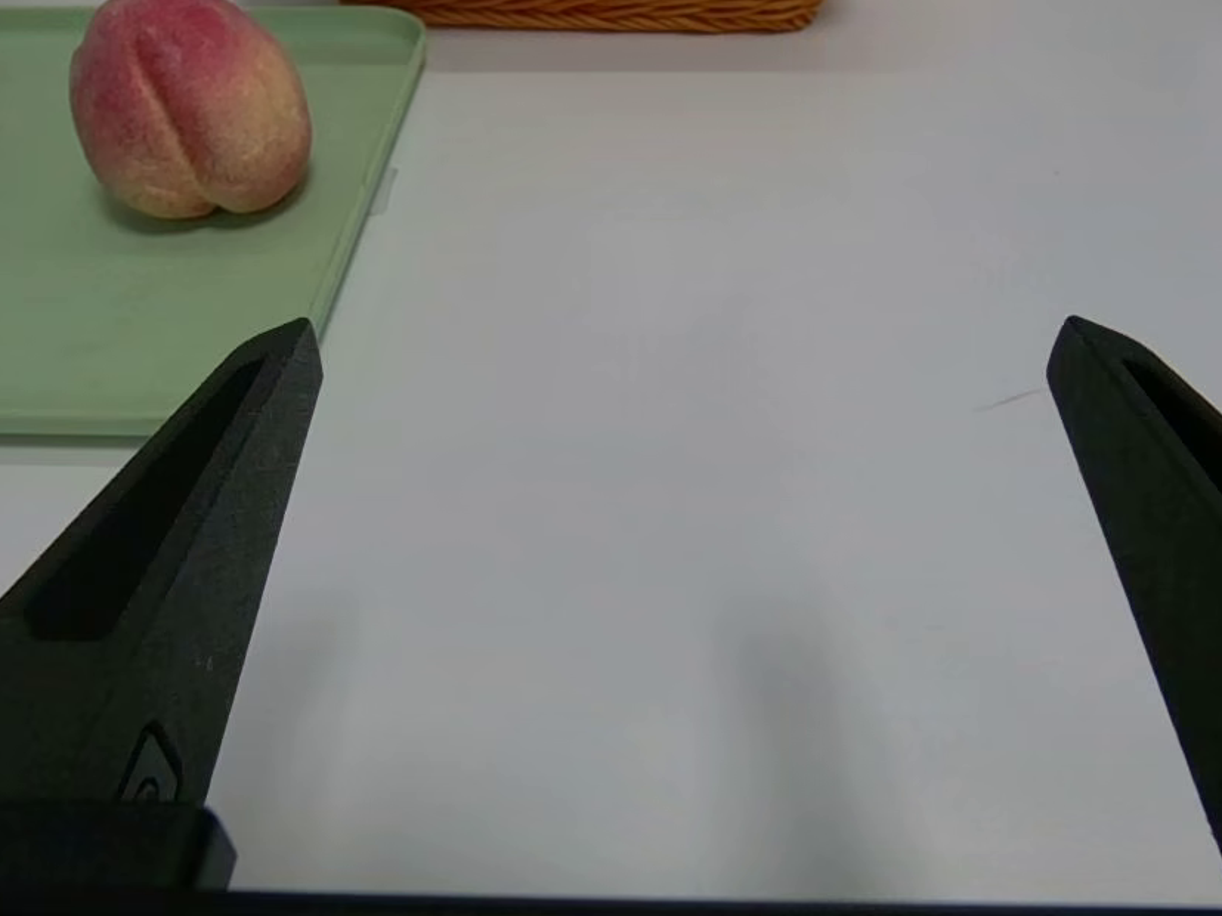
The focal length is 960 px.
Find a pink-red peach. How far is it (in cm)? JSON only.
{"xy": [188, 98], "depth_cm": 28.7}
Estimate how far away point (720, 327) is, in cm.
29.2
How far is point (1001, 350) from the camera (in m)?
0.284
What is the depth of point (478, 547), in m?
0.232
